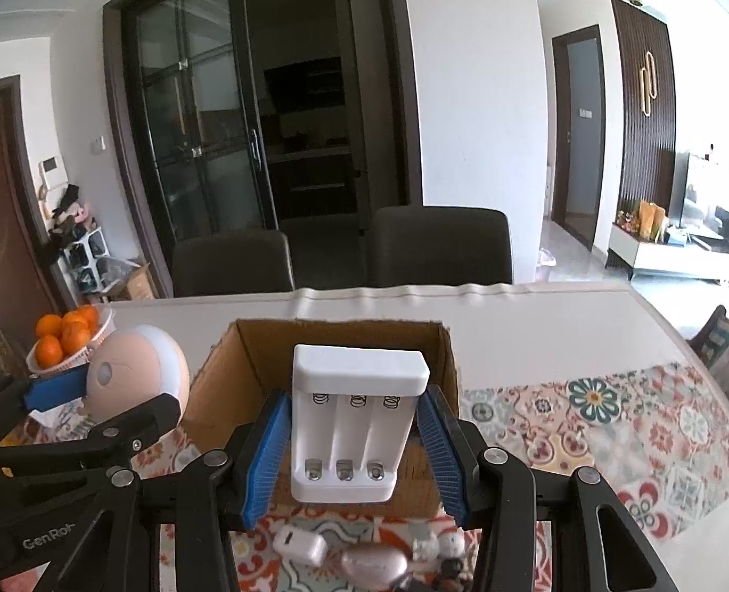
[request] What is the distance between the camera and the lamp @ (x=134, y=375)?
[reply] About 13.2cm
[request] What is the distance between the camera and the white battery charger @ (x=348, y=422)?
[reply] About 11.6cm
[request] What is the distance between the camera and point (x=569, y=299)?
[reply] About 60.8cm
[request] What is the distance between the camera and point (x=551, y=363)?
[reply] About 45.8cm
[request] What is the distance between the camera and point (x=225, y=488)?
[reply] About 6.7cm
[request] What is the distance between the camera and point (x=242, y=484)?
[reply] About 6.6cm
